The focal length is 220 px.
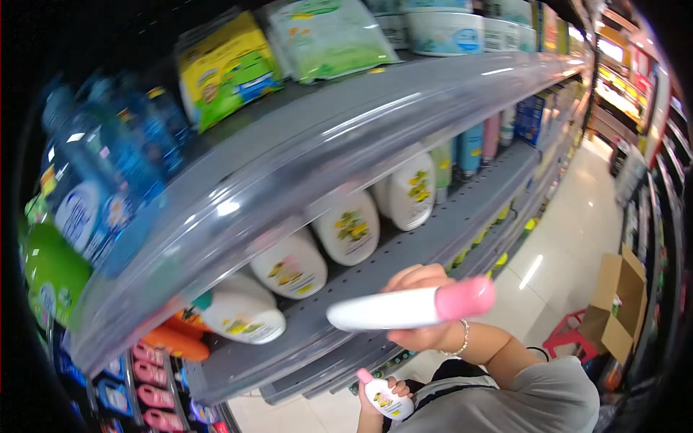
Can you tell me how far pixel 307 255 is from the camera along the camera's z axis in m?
0.256

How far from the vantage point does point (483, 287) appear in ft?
0.372

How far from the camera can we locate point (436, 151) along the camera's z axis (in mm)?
282

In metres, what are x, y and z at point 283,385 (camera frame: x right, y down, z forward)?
(-0.175, 0.387, 0.385)

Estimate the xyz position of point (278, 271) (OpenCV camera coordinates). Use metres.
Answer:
(-0.090, 0.060, 0.231)

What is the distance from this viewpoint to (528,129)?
404 mm

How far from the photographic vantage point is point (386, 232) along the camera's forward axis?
12.89 inches

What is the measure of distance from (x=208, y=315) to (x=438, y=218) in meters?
0.345

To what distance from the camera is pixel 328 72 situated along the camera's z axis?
7.00 inches

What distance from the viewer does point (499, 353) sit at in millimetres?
250

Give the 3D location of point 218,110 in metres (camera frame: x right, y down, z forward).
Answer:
(-0.143, -0.110, 0.173)

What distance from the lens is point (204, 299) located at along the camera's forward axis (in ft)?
0.538

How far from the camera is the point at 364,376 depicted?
386 mm
